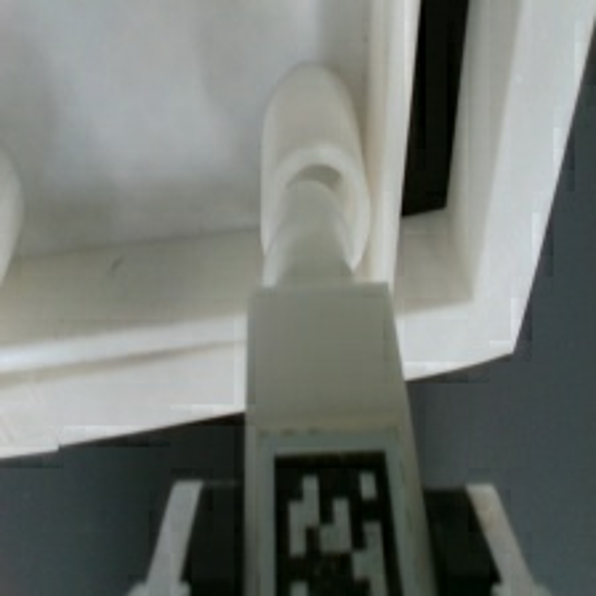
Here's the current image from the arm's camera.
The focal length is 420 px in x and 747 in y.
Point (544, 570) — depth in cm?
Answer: Point (544, 570) sits about 30.0 centimetres away.
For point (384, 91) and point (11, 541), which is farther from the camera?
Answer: I think point (11, 541).
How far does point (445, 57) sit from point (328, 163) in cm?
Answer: That's roughly 5.1 centimetres.
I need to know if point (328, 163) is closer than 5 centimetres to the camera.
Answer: no
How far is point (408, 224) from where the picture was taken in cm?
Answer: Depth: 16.5 centimetres.
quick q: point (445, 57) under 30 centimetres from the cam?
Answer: yes
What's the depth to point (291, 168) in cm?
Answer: Maybe 11.8 centimetres.
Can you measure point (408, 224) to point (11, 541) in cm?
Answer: That's roughly 23.5 centimetres.
